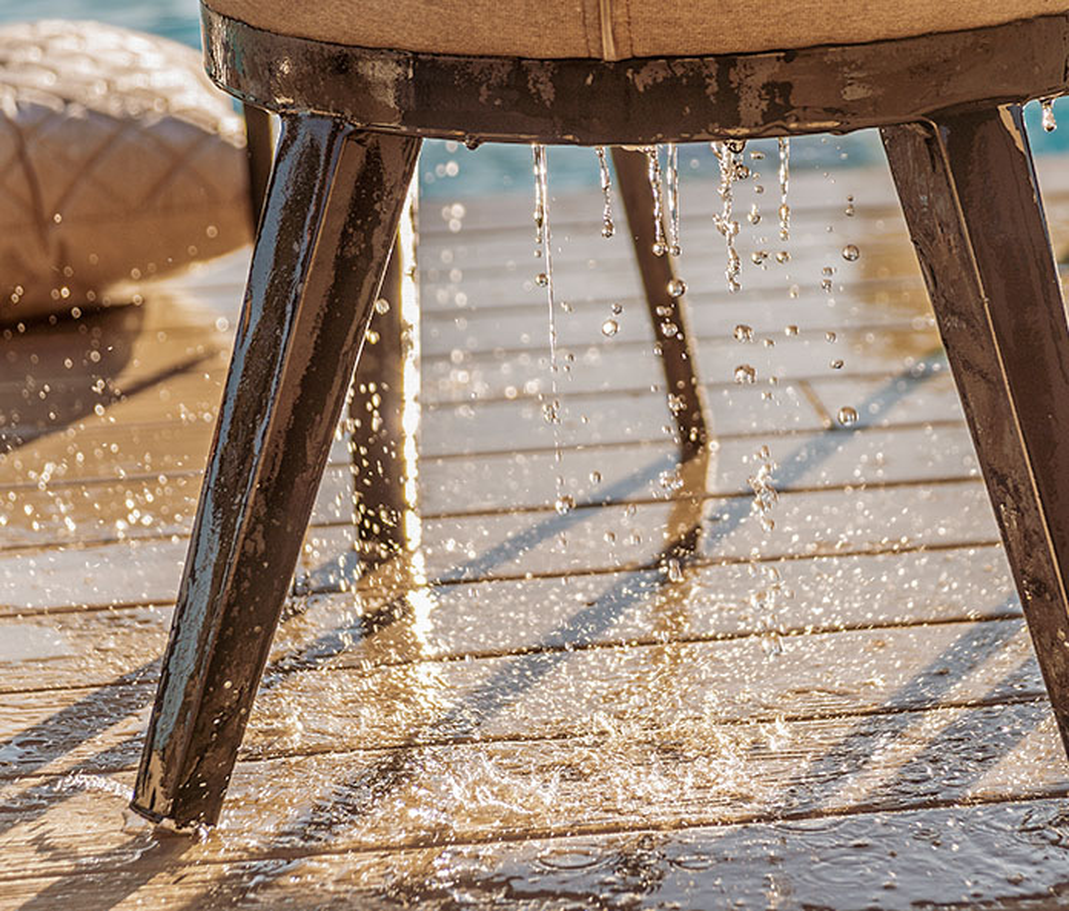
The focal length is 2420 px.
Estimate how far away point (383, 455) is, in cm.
147.8
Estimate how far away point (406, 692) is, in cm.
127.9
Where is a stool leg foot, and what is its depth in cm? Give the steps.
Pixel: (268, 449)
Endpoints: (169, 818), (354, 129)
Size in pixels = √((354 - 169)² + (818 - 129)²) = 713 px
Actual size ≈ 32.0 cm
Distance from the camera = focal length × actual size / size in pixels = 2420 × 32.0 / 713 = 108.6 cm
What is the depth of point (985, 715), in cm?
122.9
